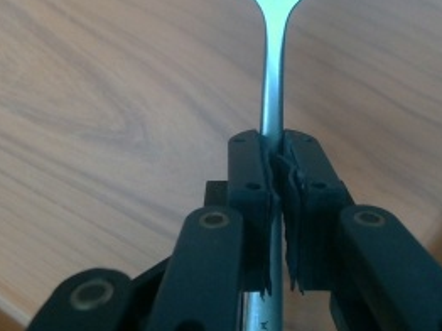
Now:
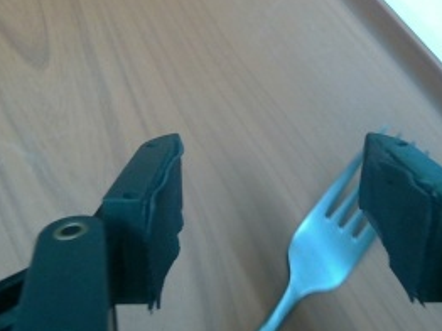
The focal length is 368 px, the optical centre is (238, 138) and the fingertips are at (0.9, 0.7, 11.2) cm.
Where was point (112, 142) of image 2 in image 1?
[60, 53]
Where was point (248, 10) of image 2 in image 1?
out of view
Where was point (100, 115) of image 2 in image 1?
[33, 37]
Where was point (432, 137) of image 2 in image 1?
out of view
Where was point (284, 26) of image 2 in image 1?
out of view
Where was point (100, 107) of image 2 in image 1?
[27, 30]
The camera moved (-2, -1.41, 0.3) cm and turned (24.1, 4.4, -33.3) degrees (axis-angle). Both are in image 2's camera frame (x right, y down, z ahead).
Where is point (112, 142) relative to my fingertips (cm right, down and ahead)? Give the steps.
Same point in image 1: (60, 53)
Lens distortion: small
Corrected for the turn = (60, 53) rotated by (-24.1, -4.4, 33.3) degrees = (69, 111)
Disparity in x = 69 − 112 = -43 px
Pixels from centre = 69 − 238 = -169 px
Depth = (focal length × move right − pixels from centre × move ahead) ÷ disparity = (368 × (-2) − (-169) × 0.3) ÷ (-43) = (-736 − (-50.7)) ÷ (-43) = -685.3 ÷ (-43) = 15.9 cm
Right of the camera = (x − centre x) × depth ÷ focal length = (112 − 238) × 15.9 ÷ 368 = -5.4 cm
Down from the camera = (y − centre y) × depth ÷ focal length = (142 − 138) × 15.9 ÷ 368 = 0.2 cm
From the fingertips = (right, down, depth) − fingertips = (-5.4, 0.2, 15.9) − (0.9, 0.7, 11.2) = (-6.3, -0.5, 4.7) cm
Between the fingers? no
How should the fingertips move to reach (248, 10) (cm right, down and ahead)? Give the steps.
Same point in image 1: out of view, so can't triangulate
Estimated depth ≈ 18.1 cm
Right of the camera = (x − centre x) × depth ÷ focal length = (248 − 238) × 18.1 ÷ 368 = 0.5 cm
Down from the camera = (y − centre y) × depth ÷ focal length = (10 − 138) × 18.1 ÷ 368 = -6.3 cm
From the fingertips = (right, down, depth) − fingertips = (0.5, -6.3, 18.1) − (0.9, 0.7, 11.2) = (-0.4, -7.0, 6.9) cm
Between the fingers? no
